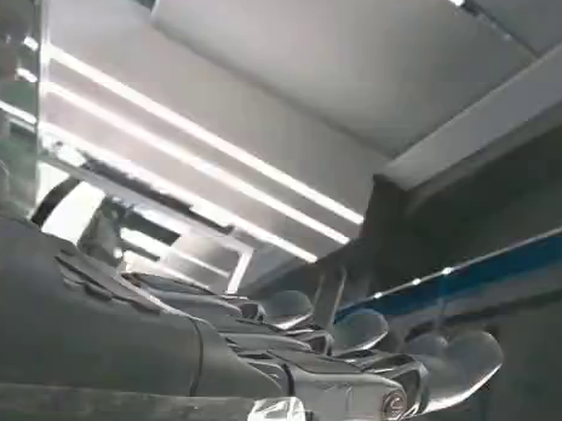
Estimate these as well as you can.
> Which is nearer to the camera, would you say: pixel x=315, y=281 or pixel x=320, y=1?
Pixel x=320, y=1
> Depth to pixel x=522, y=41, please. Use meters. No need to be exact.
Roughly 3.1 m
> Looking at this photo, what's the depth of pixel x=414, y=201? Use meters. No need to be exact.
Roughly 4.4 m
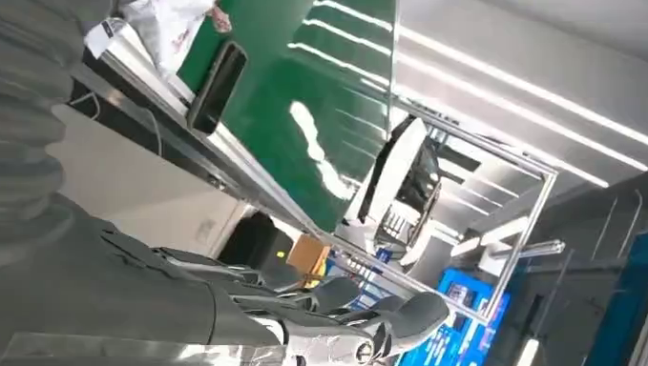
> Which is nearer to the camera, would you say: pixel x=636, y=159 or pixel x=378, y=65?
Pixel x=378, y=65
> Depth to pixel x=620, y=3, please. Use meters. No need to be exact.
Roughly 3.0 m
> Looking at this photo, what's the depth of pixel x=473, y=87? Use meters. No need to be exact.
Roughly 3.6 m
